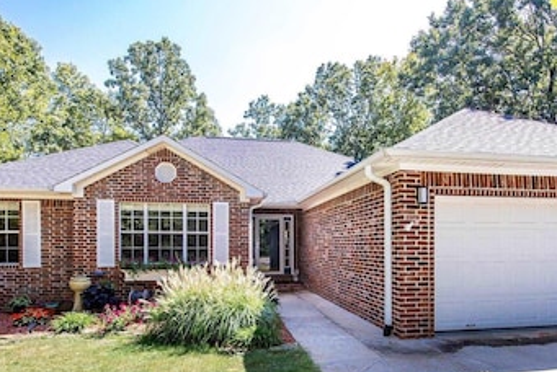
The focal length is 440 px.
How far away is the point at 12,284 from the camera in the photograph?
35.6ft

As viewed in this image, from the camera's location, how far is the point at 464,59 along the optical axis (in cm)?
2035

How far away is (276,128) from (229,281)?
28.3 m

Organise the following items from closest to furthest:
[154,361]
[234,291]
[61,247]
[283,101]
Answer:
[154,361] < [234,291] < [61,247] < [283,101]

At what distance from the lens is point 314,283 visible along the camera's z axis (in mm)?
12517

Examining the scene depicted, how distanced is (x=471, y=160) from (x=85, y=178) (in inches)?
338

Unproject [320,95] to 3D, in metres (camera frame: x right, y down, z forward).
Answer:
(2.93, -5.73, 29.54)

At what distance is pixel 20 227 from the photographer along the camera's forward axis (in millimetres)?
11127

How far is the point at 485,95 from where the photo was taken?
66.6ft

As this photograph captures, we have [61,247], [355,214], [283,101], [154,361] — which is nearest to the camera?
[154,361]

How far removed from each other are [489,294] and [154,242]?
805 cm

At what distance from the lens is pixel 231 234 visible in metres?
11.4

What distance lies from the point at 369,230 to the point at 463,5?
55.9ft

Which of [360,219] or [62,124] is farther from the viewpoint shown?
[62,124]

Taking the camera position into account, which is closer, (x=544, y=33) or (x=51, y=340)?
(x=51, y=340)

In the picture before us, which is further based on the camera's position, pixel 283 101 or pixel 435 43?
pixel 283 101

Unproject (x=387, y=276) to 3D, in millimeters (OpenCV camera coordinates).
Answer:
(1803, 1497, 6860)

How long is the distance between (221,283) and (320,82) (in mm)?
23843

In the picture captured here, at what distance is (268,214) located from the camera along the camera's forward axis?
1488 cm

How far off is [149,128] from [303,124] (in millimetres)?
10928

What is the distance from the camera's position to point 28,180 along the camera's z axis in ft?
37.4

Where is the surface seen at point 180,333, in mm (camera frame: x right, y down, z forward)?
(-1527, 2365, 6771)

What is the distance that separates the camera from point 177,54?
33418mm
